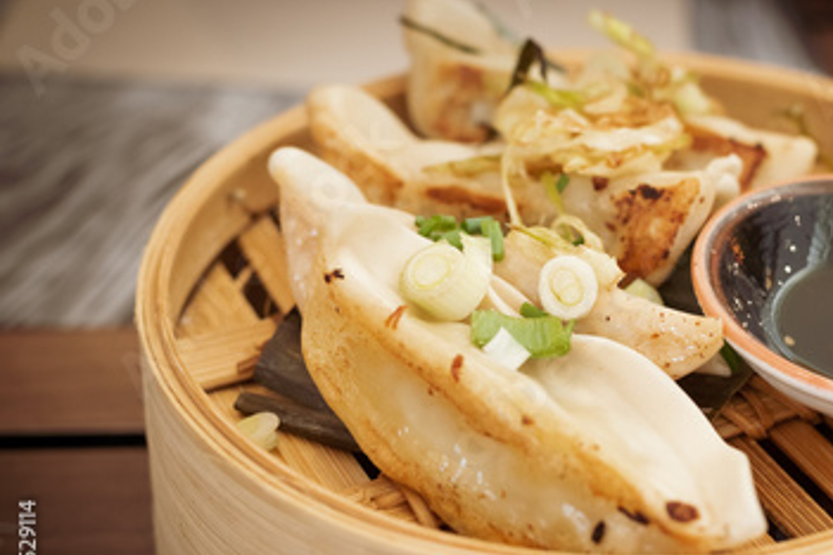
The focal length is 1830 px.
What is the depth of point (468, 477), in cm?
34.0
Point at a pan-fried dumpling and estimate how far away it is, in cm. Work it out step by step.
Position in the image: (494, 413)
Edges: (281, 224), (732, 546)
Apparent size = sqrt((732 - 281)**2 + (546 - 224)**2) = 554 px
Physical size ~ 10.3 cm
Distance = focal length * physical size / apparent size = 1830 * 10.3 / 554 = 34.0 cm
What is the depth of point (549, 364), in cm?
35.0
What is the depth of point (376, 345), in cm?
34.8
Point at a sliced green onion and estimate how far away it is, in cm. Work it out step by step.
Position in the image: (523, 330)
Edges: (471, 323), (570, 340)
Apparent size = sqrt((570 - 471)**2 + (340 - 323)**2) = 100 px
Physical size ~ 1.9 cm
Distance = focal length * physical size / apparent size = 1830 * 1.9 / 100 = 34.8 cm
